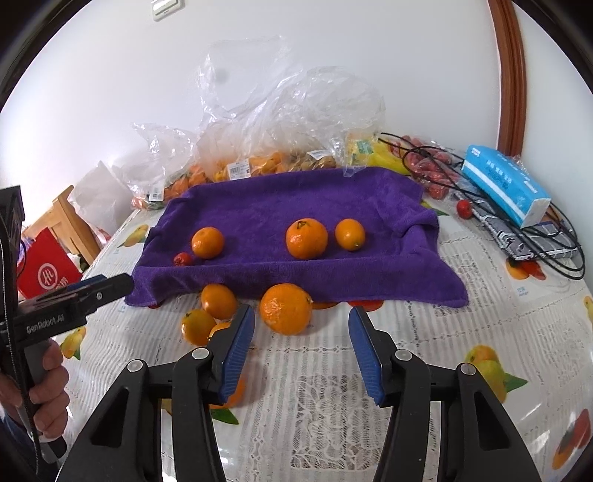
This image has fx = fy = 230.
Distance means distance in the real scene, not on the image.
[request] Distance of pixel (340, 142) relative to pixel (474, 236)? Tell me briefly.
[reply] Pixel (474, 236) and pixel (340, 142) sit about 22.6 cm from each other.
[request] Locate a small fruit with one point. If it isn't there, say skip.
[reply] (349, 234)
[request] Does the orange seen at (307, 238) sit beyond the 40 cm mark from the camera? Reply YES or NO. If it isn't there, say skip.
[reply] NO
